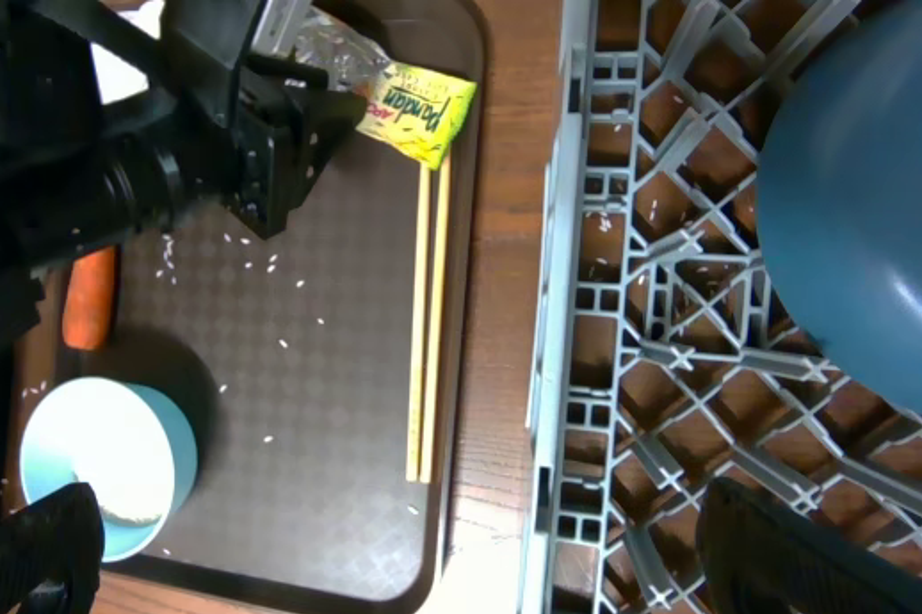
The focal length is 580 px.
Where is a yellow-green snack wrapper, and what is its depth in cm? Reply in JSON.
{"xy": [419, 98], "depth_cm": 35.9}
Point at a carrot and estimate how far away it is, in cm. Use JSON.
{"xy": [86, 319], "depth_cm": 40.2}
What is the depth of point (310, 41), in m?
0.367
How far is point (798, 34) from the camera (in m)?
0.294
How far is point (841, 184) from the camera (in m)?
0.231
